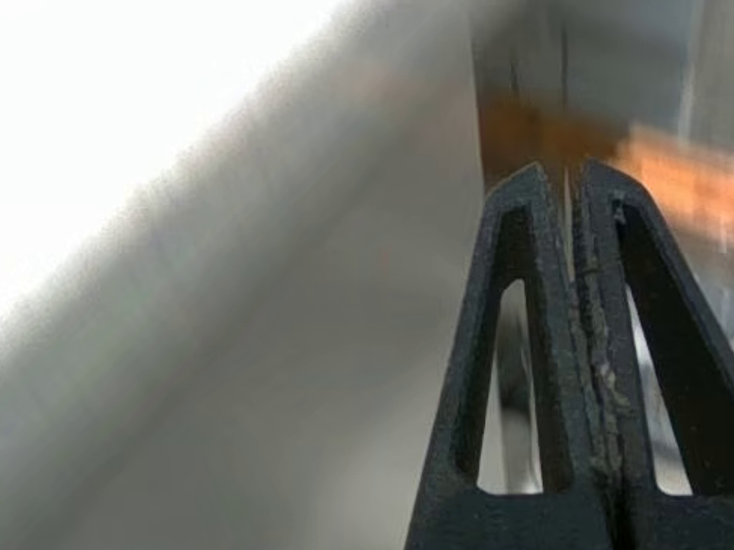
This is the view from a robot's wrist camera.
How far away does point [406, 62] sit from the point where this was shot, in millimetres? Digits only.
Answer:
229
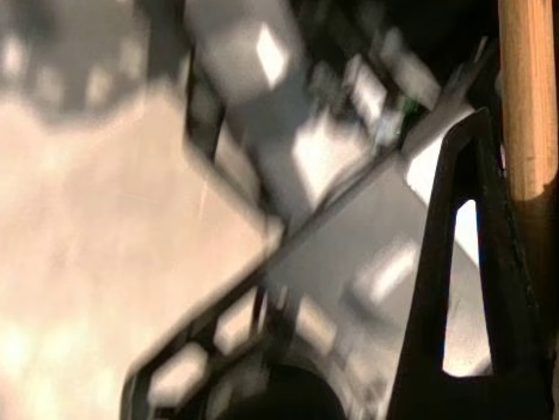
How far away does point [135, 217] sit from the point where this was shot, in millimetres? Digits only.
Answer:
1059
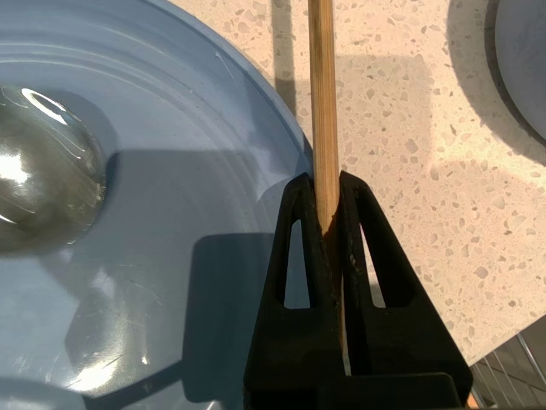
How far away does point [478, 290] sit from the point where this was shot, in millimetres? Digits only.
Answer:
162
